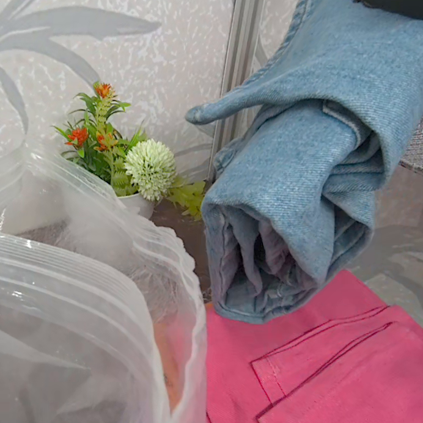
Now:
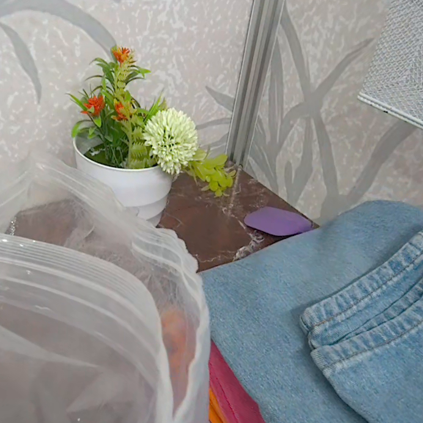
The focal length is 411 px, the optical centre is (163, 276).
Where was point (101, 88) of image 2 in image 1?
[85, 121]
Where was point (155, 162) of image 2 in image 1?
[136, 190]
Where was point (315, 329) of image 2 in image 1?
moved
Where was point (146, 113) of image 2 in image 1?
[127, 144]
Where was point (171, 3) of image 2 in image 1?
[151, 39]
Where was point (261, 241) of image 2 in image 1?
hidden
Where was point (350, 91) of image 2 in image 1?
hidden
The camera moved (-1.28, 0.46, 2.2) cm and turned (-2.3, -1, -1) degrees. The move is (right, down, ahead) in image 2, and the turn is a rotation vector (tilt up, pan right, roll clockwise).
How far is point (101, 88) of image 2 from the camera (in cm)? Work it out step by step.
In image 1: (85, 121)
Lens distortion: small, but non-square pixels can throw off triangulation
Depth by eye ~ 47.4 cm
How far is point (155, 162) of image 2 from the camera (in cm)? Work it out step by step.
In image 1: (136, 190)
Lens distortion: small, but non-square pixels can throw off triangulation
Depth by eye ~ 46.5 cm
